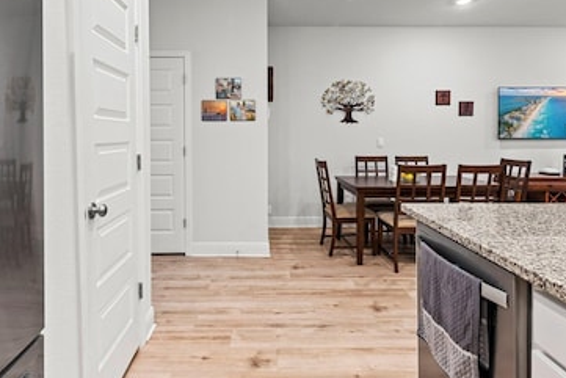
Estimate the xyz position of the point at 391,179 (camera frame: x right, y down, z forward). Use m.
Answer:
(1.26, -0.14, 4.88)

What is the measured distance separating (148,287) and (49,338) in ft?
4.16

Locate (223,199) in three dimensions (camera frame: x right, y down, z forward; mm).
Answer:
(-602, 85, 4195)

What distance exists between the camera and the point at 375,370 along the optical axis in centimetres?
229

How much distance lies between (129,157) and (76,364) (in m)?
0.95

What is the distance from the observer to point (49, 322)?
4.42 feet

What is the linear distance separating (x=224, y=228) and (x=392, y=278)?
166 cm

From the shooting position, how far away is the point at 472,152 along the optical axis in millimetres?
5602

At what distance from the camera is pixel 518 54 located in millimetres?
5463

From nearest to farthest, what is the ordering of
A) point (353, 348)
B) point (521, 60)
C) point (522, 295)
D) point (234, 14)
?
point (522, 295)
point (353, 348)
point (234, 14)
point (521, 60)

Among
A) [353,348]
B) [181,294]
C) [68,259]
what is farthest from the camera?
[181,294]

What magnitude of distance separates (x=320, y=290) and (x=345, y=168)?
98.5 inches

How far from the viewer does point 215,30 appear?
3.90m

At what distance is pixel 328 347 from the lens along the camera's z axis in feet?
8.26

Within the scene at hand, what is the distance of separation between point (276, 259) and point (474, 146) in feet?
10.7

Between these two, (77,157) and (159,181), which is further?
(159,181)

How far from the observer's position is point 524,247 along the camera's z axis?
127cm

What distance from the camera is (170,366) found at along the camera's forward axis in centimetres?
232

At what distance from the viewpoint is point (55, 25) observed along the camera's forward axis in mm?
1327

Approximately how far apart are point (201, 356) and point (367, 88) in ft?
13.4

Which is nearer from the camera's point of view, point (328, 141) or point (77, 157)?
point (77, 157)

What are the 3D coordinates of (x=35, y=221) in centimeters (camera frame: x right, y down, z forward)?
(-59, 7, 99)

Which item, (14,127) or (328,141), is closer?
(14,127)
